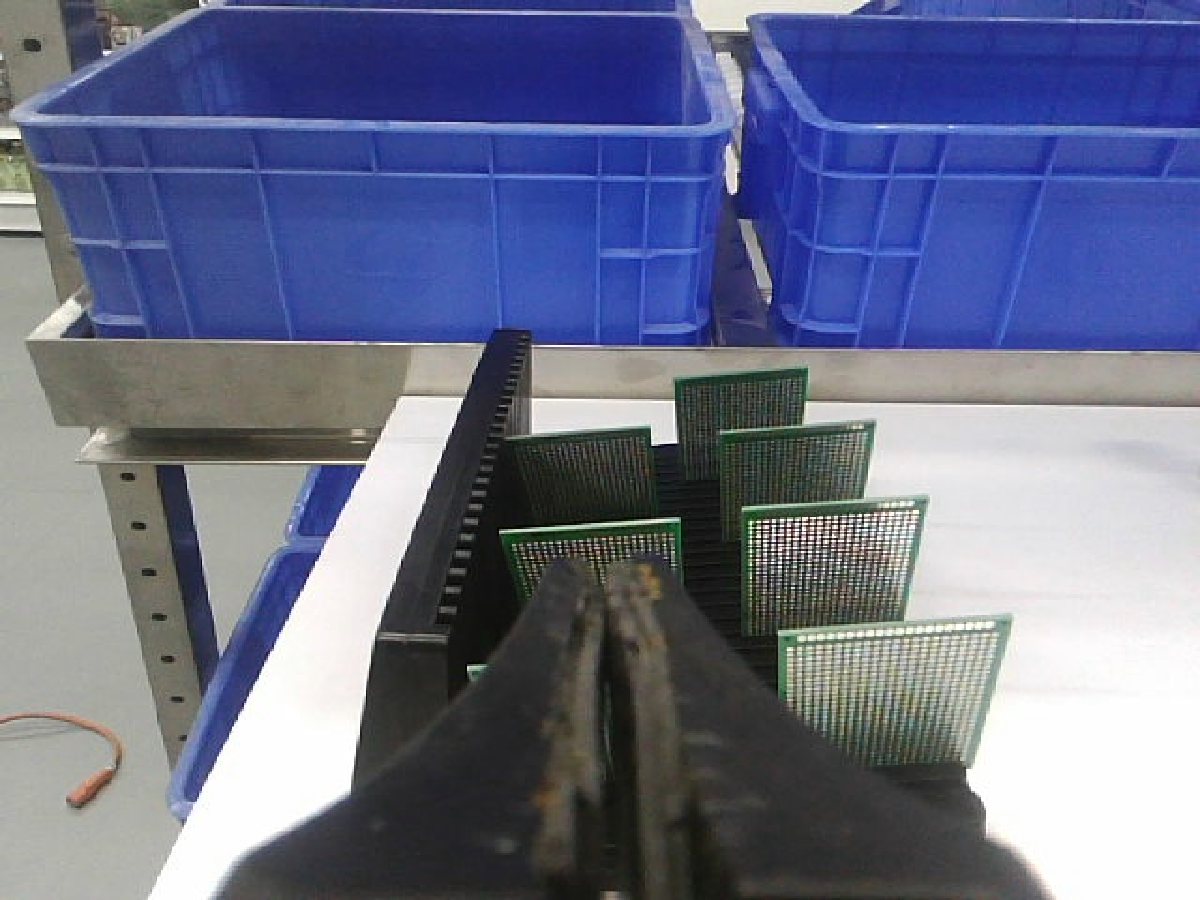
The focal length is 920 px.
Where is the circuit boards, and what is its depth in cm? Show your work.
Location: (829, 565)
Endpoints: (741, 572), (915, 560)
Size in pixels = sqrt((915 - 741)^2 + (572 - 560)^2) = 174 px
True size ≈ 6.1 cm
Distance from the camera = focal length * true size / size in pixels = 920 * 6.1 / 174 = 32.3 cm
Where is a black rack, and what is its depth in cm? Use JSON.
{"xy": [452, 544], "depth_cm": 29.0}
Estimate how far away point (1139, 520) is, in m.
0.49
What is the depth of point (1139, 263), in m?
0.58
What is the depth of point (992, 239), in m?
0.57
